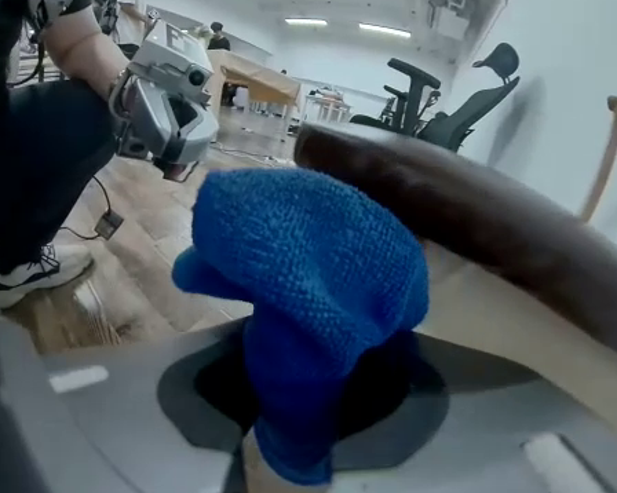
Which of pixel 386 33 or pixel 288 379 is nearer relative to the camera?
pixel 288 379

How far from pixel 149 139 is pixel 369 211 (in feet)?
0.557

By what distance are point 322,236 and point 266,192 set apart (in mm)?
22

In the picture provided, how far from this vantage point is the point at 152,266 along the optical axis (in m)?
0.480

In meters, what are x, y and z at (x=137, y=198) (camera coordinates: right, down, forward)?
(-0.688, -0.167, 0.678)

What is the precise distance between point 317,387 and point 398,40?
241.80 inches

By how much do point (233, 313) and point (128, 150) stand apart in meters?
0.385

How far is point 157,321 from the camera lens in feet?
1.250

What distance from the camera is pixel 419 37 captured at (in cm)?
290.6

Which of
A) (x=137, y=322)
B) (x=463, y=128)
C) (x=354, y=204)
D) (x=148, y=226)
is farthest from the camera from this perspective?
(x=463, y=128)

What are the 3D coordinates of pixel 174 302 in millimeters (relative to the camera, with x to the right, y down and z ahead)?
(-303, 135, 429)

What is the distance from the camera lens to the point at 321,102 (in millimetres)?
3509

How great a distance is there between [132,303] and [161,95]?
448 millimetres

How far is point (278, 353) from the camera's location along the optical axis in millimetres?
68

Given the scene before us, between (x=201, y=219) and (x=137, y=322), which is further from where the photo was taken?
(x=137, y=322)

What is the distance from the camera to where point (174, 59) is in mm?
146

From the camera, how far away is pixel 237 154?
4.786 feet

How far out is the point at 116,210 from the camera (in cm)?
59.0

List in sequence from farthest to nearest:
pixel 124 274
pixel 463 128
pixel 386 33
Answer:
pixel 386 33, pixel 463 128, pixel 124 274

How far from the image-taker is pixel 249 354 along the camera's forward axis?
0.074 meters

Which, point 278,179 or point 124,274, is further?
point 124,274

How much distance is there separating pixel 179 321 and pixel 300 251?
0.465 meters

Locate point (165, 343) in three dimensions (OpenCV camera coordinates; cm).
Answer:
(-5.2, 3.8, 6.7)
